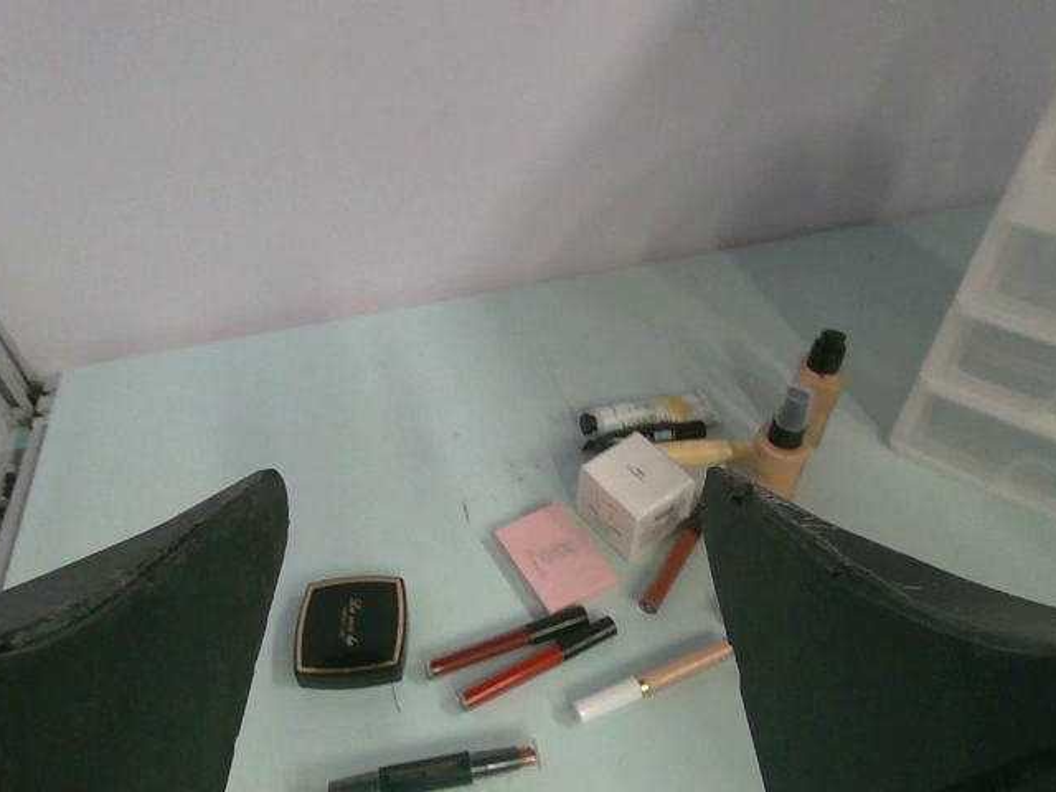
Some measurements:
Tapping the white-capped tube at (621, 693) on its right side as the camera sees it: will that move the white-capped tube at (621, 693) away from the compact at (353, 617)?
no

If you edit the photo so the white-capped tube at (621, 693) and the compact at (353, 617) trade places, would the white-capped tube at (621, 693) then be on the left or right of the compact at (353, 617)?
left

